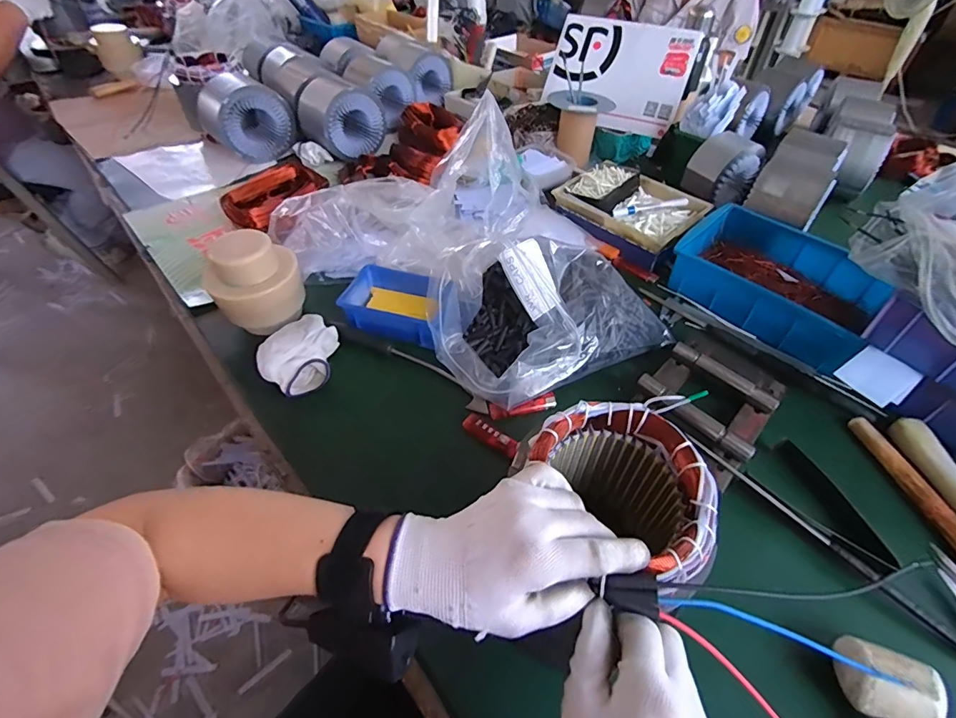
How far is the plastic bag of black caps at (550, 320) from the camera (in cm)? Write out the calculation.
Edge pixels: (435, 353), (622, 276)
True size ≈ 27.3 cm
Size in pixels = sqrt((622 - 435)^2 + (353 - 276)^2) = 202 px
Focal length ≈ 450 px
Distance = focal length * true size / size in pixels = 450 * 27.3 / 202 = 60.8 cm
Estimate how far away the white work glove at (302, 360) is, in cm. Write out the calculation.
Edge pixels: (257, 348), (338, 347)
True size ≈ 10.6 cm
Size in pixels = sqrt((338 - 257)^2 + (348 - 347)^2) = 81 px
Distance = focal length * true size / size in pixels = 450 * 10.6 / 81 = 58.9 cm
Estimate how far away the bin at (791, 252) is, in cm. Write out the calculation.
Edge pixels: (680, 239), (865, 343)
True size ≈ 33.9 cm
Size in pixels = sqrt((865 - 680)^2 + (343 - 239)^2) = 212 px
Distance = focal length * true size / size in pixels = 450 * 33.9 / 212 = 72.0 cm
